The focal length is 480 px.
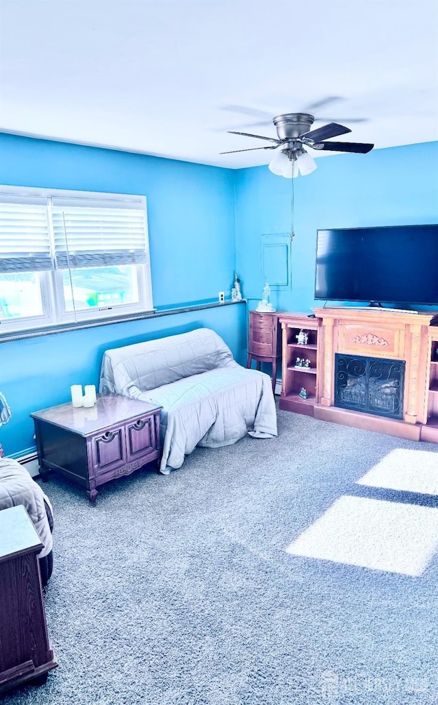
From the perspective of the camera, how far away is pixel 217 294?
525cm

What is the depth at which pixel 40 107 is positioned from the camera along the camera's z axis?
8.79 ft

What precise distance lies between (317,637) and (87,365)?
8.47ft

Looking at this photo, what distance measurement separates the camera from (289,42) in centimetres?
193

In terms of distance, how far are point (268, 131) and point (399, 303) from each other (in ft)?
5.93

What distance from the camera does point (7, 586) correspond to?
176 cm

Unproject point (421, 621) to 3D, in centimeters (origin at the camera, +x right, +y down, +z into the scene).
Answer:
(88, 117, 209)

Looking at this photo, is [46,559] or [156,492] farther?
[156,492]

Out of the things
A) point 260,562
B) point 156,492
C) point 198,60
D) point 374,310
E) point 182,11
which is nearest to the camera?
point 182,11

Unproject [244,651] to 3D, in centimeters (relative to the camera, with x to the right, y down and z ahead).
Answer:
(10, 121, 195)

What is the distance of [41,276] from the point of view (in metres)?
3.60

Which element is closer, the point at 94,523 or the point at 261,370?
the point at 94,523

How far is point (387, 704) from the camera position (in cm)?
171

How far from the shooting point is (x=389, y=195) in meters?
4.26

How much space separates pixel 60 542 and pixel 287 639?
1.37 m

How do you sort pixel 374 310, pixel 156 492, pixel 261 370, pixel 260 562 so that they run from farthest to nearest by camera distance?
pixel 261 370 → pixel 374 310 → pixel 156 492 → pixel 260 562

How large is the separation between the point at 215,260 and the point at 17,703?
416 centimetres

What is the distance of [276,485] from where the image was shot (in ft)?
10.8

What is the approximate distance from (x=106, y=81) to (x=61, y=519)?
244cm

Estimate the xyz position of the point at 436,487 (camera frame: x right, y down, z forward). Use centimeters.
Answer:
(145, 90, 321)

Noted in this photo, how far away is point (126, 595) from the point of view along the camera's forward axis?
2.28 m

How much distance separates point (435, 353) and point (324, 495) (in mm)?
1659

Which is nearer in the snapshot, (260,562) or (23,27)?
(23,27)
